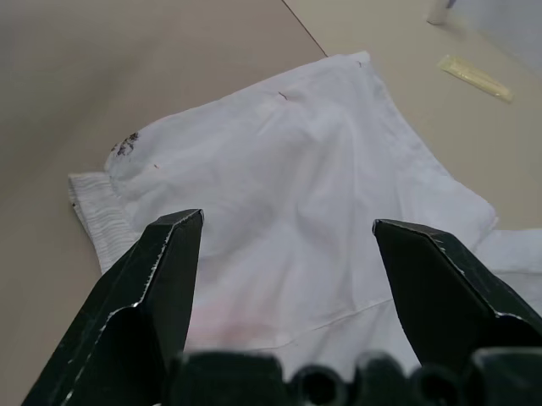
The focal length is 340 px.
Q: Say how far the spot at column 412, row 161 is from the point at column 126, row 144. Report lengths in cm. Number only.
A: 26.5
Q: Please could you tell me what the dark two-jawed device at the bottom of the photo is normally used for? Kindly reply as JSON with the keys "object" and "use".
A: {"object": "gripper", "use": "grasping and moving objects"}
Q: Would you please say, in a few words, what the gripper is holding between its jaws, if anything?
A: Nothing; the jaws are open.
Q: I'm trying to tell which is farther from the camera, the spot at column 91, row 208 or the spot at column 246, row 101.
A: spot at column 246, row 101
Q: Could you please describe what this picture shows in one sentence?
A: A crumpled white piece of fabric with a gathered edge and a few dark, red and pink marks lies on a beige and brownish surface, with two dark gripper jaws in the foreground.
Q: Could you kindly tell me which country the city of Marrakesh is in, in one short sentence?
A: Marrakesh is in Morocco.
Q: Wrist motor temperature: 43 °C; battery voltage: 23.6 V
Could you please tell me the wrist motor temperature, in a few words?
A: 43 °C
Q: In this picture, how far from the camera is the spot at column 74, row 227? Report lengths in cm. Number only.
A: 21.9
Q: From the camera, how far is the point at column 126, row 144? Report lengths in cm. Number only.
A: 27.2
